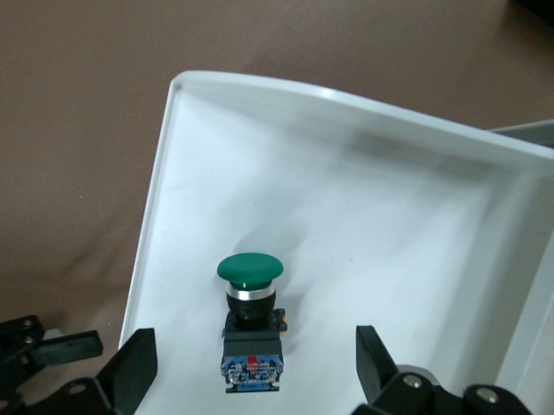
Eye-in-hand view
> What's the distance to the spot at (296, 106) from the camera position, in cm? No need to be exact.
19 centimetres
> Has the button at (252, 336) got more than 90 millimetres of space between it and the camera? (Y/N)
Y
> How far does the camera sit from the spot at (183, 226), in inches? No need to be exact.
9 inches
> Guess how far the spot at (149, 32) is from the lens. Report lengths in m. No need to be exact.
0.27 metres
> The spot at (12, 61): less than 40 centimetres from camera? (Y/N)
Y
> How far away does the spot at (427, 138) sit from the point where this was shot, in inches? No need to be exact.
7 inches
